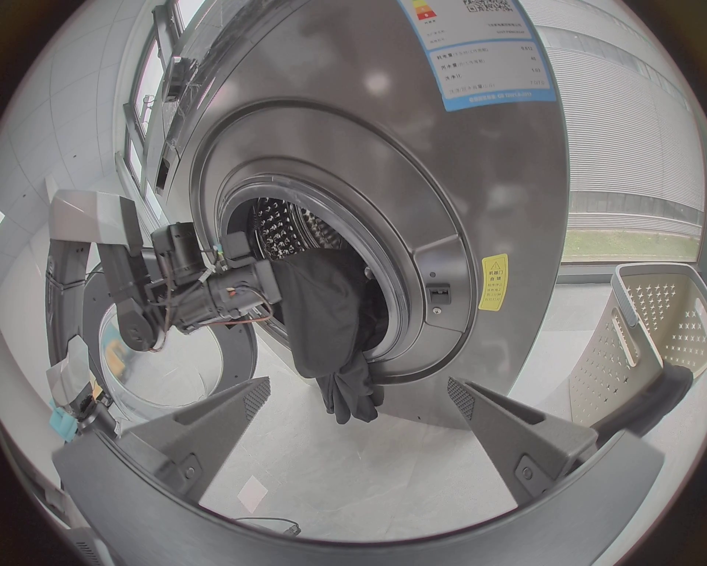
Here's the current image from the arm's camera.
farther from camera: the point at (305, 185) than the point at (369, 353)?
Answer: nope
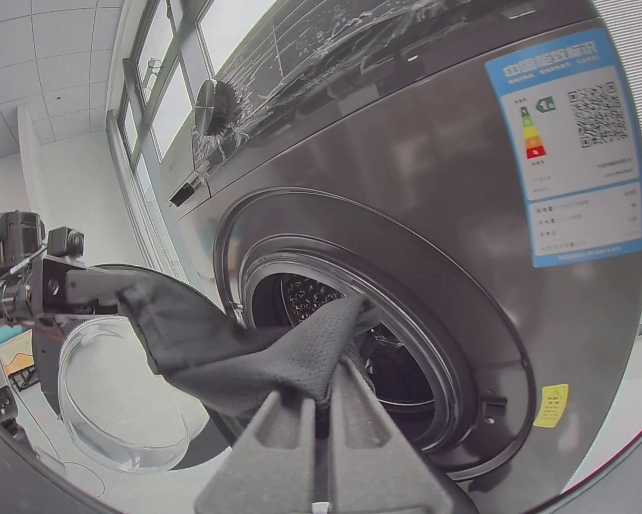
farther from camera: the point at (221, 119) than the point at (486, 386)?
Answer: yep
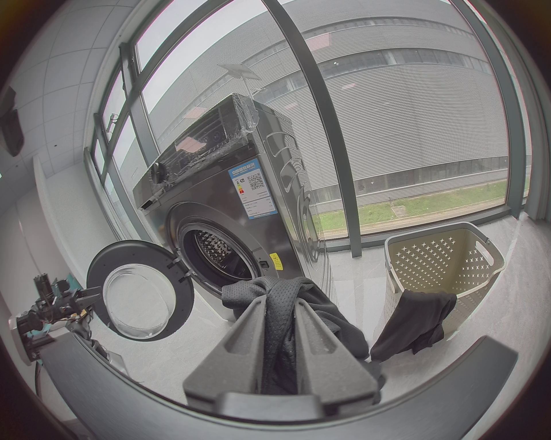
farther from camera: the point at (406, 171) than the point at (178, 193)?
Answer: yep
